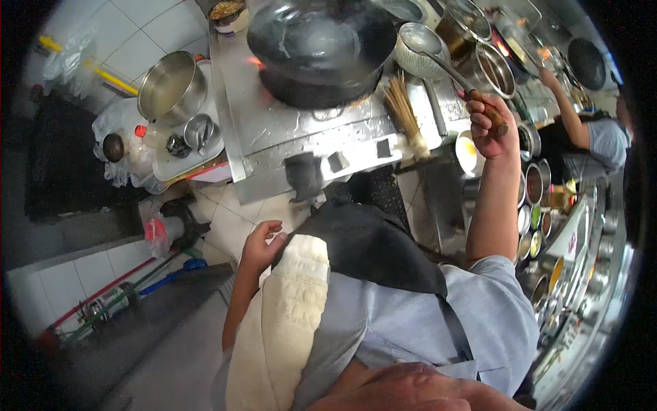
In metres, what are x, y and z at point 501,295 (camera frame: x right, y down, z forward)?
(0.213, 0.117, 0.154)

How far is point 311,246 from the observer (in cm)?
23.3

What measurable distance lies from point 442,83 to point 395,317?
855 millimetres

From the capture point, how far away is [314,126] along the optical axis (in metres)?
0.652

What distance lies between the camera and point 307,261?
0.738 ft

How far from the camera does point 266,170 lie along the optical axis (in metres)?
0.649

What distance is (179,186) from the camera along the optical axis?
4.012 feet

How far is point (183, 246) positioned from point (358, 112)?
1.363m

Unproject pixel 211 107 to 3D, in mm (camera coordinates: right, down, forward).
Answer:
(-391, -319, 640)

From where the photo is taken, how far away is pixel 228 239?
126.5cm

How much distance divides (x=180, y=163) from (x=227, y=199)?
63.5cm

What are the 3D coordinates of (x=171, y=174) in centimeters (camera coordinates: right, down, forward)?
(-57.4, -8.0, 66.2)

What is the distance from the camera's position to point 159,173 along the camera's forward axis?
651mm

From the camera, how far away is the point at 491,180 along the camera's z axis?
27.1 cm

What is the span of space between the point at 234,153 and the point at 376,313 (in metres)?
0.613

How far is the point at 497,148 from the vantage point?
0.245 meters
